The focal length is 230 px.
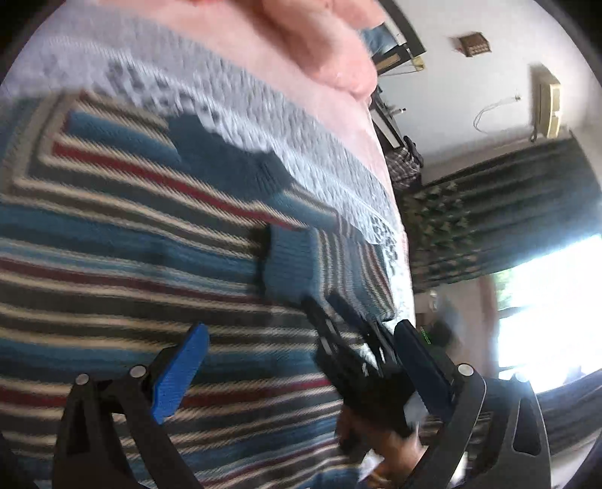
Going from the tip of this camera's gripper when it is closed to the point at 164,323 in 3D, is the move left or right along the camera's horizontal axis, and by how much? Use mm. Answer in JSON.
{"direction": "left", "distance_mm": 107}

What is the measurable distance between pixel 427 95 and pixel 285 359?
2159 mm

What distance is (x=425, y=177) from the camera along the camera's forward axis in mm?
2294

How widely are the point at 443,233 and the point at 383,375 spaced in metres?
2.405

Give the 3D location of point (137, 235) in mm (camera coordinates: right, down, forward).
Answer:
(-131, -16, 151)

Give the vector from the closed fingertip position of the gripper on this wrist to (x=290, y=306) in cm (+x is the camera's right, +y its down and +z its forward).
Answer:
(-1.1, 2.3, 13.1)

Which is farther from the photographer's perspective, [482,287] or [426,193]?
[426,193]

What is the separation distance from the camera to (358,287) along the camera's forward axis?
0.359 m

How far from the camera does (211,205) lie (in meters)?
0.215

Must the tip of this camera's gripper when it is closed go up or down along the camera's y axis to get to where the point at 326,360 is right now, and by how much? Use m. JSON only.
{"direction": "down", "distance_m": 0.061}

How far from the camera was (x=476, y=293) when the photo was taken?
176.0 centimetres

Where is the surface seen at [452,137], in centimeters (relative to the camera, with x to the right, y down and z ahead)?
(157.6, -123.2, 178.7)

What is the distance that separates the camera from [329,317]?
227mm

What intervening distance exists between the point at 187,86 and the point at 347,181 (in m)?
0.377

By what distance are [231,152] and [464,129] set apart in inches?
99.42

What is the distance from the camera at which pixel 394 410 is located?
0.508 ft

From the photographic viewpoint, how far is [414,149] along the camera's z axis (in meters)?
1.844

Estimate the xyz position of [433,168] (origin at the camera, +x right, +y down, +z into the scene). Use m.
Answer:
(1.547, -1.022, 2.236)

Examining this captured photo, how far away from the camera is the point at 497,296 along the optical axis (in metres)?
1.600

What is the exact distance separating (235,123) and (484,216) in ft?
8.150

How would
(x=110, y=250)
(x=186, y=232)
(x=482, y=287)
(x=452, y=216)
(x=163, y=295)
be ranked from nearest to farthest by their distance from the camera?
(x=110, y=250) → (x=163, y=295) → (x=186, y=232) → (x=482, y=287) → (x=452, y=216)

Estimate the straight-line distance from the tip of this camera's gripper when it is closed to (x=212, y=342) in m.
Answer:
0.100

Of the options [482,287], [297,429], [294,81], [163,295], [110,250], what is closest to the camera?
[110,250]

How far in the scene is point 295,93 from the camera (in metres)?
0.430

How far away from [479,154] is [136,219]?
2971 millimetres

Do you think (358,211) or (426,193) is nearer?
(358,211)

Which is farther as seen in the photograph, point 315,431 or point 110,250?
point 315,431
